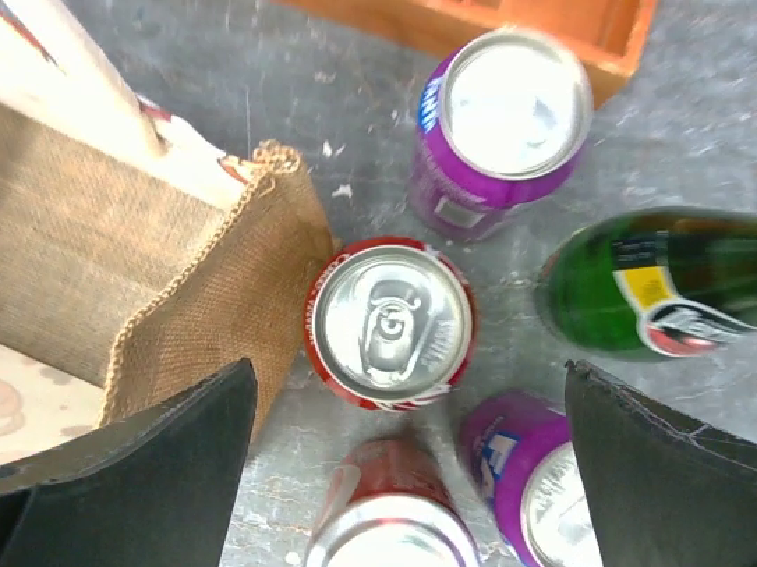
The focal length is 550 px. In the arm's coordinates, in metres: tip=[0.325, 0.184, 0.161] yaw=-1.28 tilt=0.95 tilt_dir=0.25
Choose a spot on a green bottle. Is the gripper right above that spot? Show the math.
Green bottle: at (681, 282)
Where the gripper would land: (402, 376)
Error right in the picture: about 0.091 m
Error up in the picture: about 0.031 m
Picture right, in the arm's axes = (cos(yaw), sin(yaw)) = (cos(-1.28), sin(-1.28)) = (0.287, -0.958)
Picture up, in the arm's axes = (-sin(yaw), cos(yaw)) = (0.958, 0.287)
Move = error right * picture right + error up * picture up = 0.091 * (0.287, -0.958) + 0.031 * (0.958, 0.287) = (0.056, -0.078) m
Target = tip + move = (0.325, 0.184) + (0.056, -0.078) = (0.381, 0.106) m
Length of the move = sqrt(0.056^2 + (-0.078)^2) = 0.096 m
Lined up (within 0.02 m)? 0.096 >= 0.02, so no
